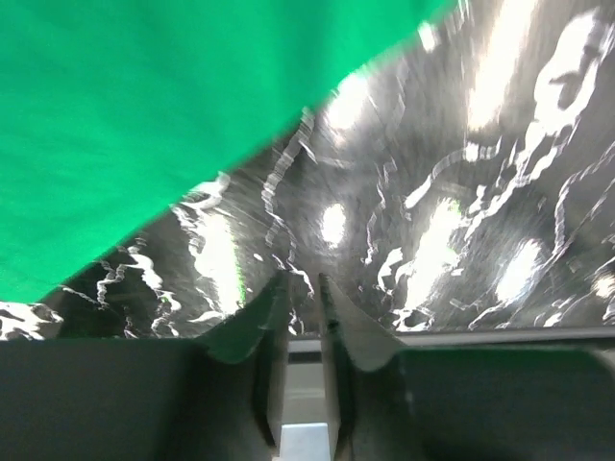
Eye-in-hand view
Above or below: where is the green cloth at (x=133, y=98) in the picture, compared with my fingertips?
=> above
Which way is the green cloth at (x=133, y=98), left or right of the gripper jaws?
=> left
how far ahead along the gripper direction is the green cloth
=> about 45 mm
